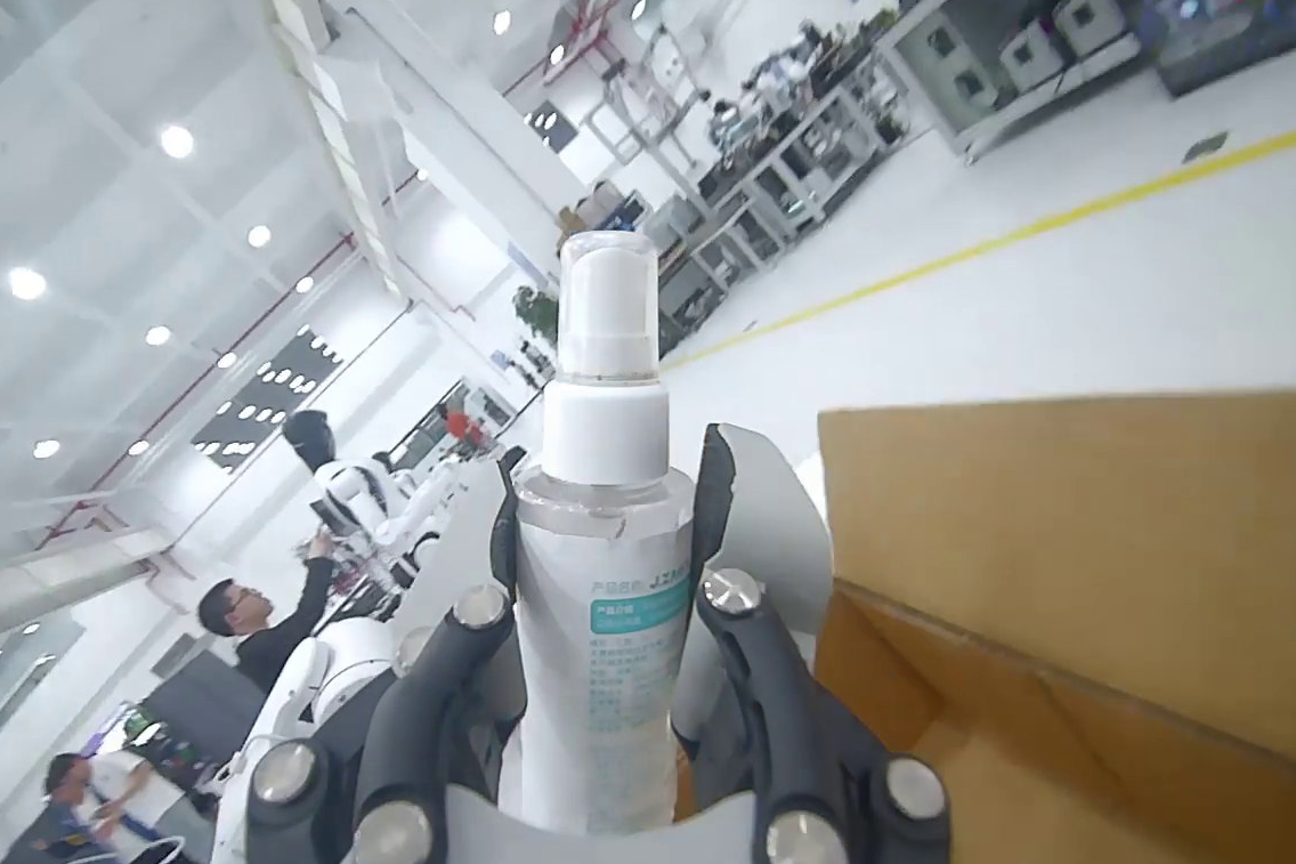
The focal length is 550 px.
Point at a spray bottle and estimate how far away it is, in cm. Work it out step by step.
Location: (605, 518)
Endpoints: (518, 533), (690, 533)
Apparent span = 690 - 518 = 172 px
Actual span: about 3.4 cm
Distance = focal length * actual span / apparent span = 550 * 3.4 / 172 = 10.9 cm
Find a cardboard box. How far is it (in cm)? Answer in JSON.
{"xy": [1102, 610], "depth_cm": 20.4}
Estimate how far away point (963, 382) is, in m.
1.698
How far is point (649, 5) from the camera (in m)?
6.269
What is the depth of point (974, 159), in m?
2.884
